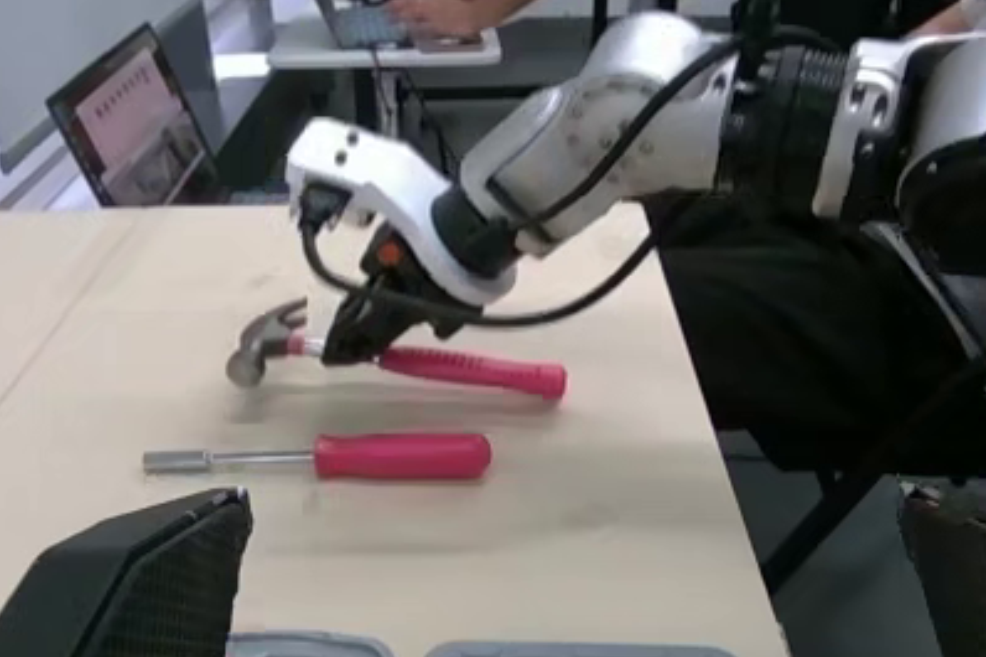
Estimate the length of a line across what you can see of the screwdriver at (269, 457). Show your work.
True span ≈ 17.2 cm
Opposite edges: (144, 457), (489, 457)
Span in pixels = 489 - 144 = 345 px
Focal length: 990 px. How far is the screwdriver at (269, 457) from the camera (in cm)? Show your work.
Depth = focal length * true span / span in pixels = 990 * 17.2 / 345 = 49.4 cm
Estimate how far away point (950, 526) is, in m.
0.09
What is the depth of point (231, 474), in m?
0.48
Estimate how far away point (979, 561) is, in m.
0.09
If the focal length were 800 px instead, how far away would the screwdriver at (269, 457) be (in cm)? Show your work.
Depth = focal length * true span / span in pixels = 800 * 17.2 / 345 = 39.9 cm
